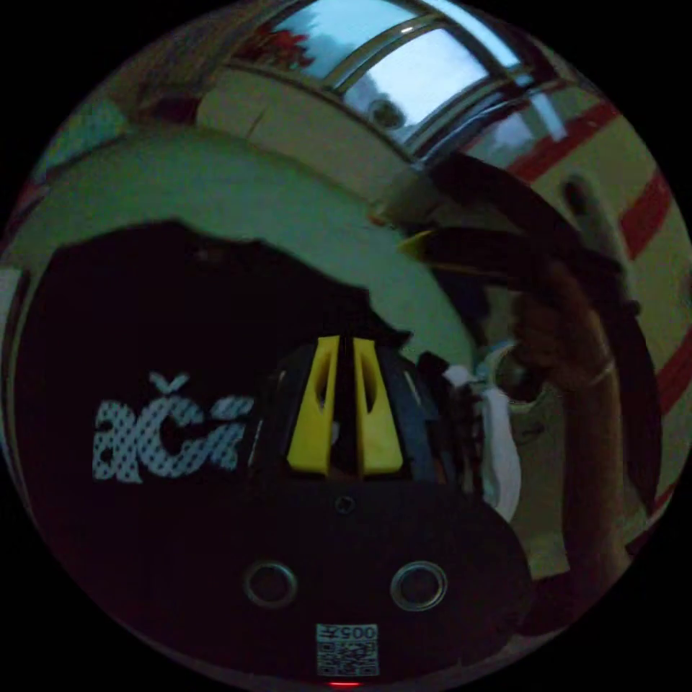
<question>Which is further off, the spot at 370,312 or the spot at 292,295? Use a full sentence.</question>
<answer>Depth comparison of the spot at 370,312 and the spot at 292,295: the farther is the spot at 370,312.</answer>
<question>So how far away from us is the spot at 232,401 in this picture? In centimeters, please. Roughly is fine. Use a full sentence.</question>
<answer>The depth at the spot at 232,401 is 32 cm.</answer>
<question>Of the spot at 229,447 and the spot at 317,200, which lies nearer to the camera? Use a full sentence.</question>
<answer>Comparing the spot at 229,447 with the spot at 317,200, the nearer to the camera is the spot at 229,447.</answer>
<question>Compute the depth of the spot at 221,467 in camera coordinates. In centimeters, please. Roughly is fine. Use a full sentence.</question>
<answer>As far as I can tell, the spot at 221,467 is 26 cm from the camera.</answer>
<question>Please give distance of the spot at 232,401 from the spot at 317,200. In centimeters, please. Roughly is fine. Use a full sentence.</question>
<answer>Taking depth into account, the spot at 232,401 and the spot at 317,200 are 136 cm apart.</answer>
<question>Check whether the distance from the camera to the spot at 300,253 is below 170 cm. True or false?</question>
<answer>True</answer>
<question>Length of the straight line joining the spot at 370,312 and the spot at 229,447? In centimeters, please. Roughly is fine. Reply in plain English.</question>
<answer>Straight-line distance, the spot at 370,312 to the spot at 229,447: 57 cm.</answer>
